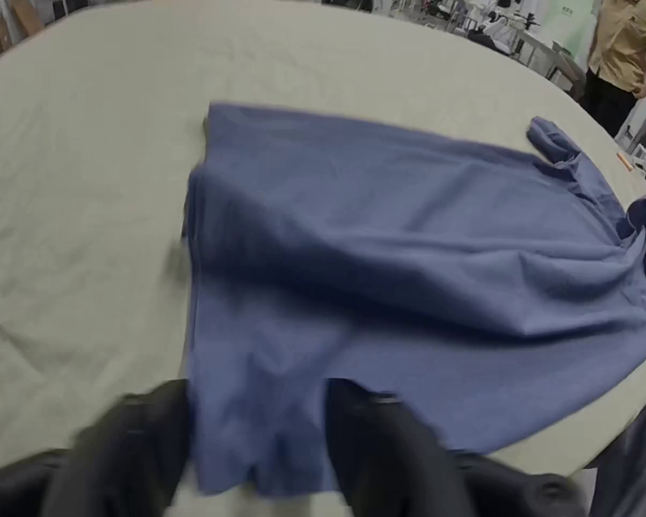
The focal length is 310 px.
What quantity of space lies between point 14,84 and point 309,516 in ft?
1.970

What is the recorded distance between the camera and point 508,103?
48.1 cm

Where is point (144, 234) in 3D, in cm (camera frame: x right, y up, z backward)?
(-10.3, 1.4, -15.5)

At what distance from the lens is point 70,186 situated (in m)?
0.159

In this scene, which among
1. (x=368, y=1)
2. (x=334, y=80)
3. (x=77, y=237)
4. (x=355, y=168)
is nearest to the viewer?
(x=77, y=237)

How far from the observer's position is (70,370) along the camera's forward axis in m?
0.106

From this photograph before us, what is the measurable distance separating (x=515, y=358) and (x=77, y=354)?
0.900 ft

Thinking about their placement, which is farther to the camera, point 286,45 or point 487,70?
point 487,70

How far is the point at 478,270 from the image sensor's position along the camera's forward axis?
19.7cm

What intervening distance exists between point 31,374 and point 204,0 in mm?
953

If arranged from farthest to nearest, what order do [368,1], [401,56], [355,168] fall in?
[368,1]
[401,56]
[355,168]

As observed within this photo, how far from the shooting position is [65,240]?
0.448ft

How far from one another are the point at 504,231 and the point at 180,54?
0.438 metres

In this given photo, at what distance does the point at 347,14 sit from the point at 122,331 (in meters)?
0.926

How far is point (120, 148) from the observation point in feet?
0.628

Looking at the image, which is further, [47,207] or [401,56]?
[401,56]

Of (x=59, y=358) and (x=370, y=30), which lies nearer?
(x=59, y=358)

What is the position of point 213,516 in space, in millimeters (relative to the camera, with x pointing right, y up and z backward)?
(-43, -121, -101)

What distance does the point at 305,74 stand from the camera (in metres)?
0.330

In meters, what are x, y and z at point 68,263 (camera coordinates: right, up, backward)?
(-0.142, -0.004, -0.130)

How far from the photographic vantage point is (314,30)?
0.483m

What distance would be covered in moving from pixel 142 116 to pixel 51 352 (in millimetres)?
216

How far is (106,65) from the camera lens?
11.04 inches
